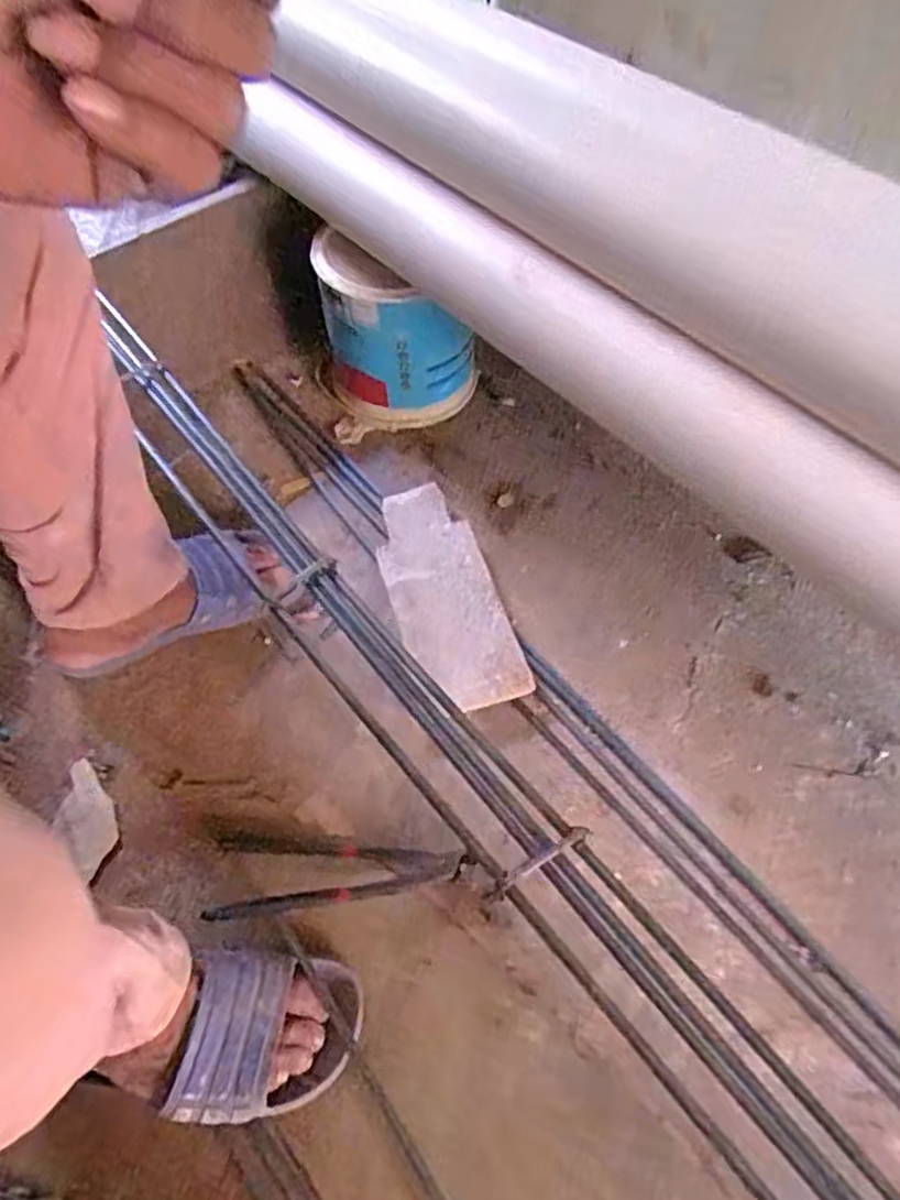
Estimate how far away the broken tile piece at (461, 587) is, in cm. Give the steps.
Edge pixels: (398, 493), (487, 708)
Actual size ≈ 23.7 cm
Size in pixels = √((487 − 398)² + (708 − 493)²) = 233 px
Focal length ≈ 710 px
Depth = focal length × actual size / size in pixels = 710 × 23.7 / 233 = 72.2 cm
